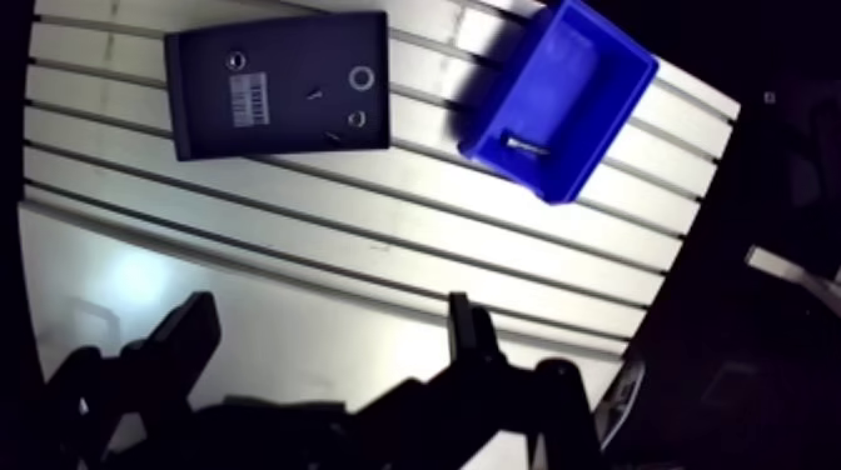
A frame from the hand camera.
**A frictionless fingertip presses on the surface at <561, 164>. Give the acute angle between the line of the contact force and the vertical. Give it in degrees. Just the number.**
83

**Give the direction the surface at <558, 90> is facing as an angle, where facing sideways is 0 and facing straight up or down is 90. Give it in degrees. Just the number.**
88

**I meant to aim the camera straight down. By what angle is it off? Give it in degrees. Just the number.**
22

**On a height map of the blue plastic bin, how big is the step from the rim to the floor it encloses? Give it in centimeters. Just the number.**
7.5

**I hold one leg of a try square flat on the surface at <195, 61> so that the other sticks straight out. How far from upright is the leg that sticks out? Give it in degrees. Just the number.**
1

